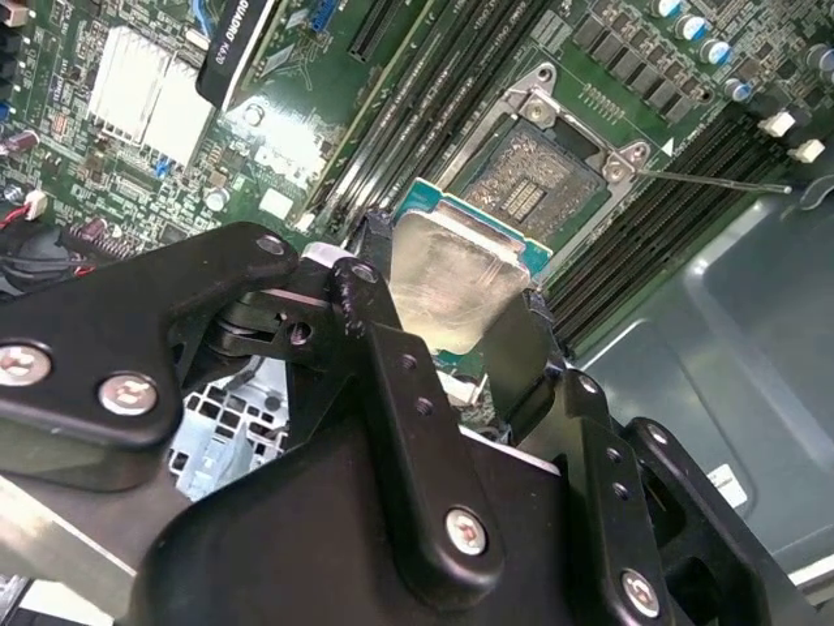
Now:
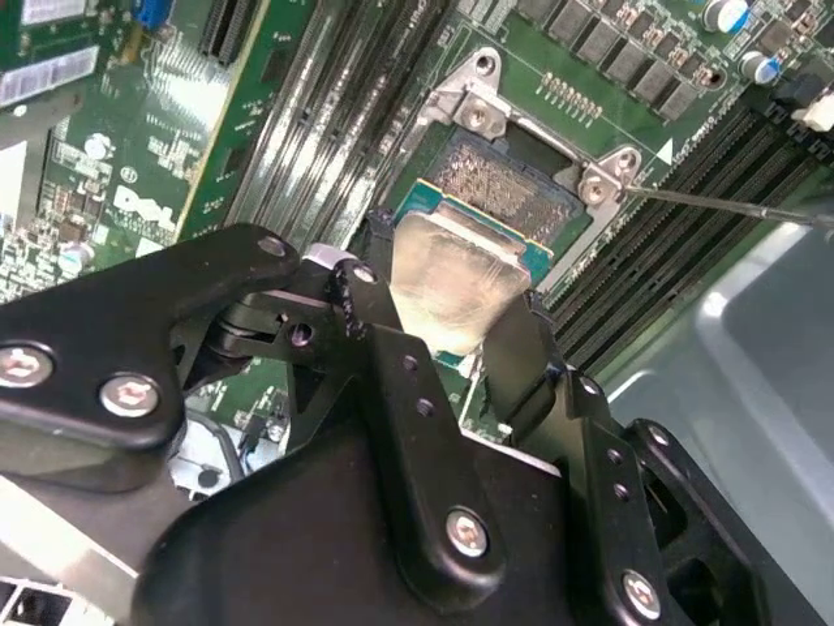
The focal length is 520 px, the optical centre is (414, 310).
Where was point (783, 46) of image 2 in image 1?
[754, 76]
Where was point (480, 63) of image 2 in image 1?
[541, 73]
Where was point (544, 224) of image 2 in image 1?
[575, 196]
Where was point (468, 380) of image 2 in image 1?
hidden
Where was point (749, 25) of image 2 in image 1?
[731, 60]
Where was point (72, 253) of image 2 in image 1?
[215, 195]
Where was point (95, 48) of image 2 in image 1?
[292, 46]
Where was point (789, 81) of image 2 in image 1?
[756, 101]
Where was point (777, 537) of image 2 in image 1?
[732, 417]
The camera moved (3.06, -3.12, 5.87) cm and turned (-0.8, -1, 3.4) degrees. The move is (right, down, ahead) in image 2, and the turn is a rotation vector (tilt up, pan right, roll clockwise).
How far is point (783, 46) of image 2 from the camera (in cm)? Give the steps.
Same point in image 1: (754, 76)
Lens distortion: small
Corrected for the turn = (754, 76) rotated by (0.8, 1, -3.4) degrees = (754, 44)
Shift in x = 754 - 783 = -29 px
Pixels from centre = 754 - 414 = 340 px
Depth = (focal length * move right - pixels from centre * move ahead) / shift = (520 * 3.06 - 340 * 5.87) / (-29) = (1591.2 - 1995.8) / (-29) = -404.6 / (-29) = 14.0 cm
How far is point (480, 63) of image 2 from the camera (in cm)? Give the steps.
Same point in image 1: (541, 73)
Lens distortion: small
Corrected for the turn = (541, 73) rotated by (0.8, 1, -3.4) degrees = (537, 56)
Shift in x = 537 - 480 = 57 px
Pixels from centre = 537 - 414 = 123 px
Depth = (focal length * move right - pixels from centre * move ahead) / shift = (520 * 3.06 - 123 * 5.87) / 57 = (1591.2 - 722.01) / 57 = 869.19 / 57 = 15.2 cm
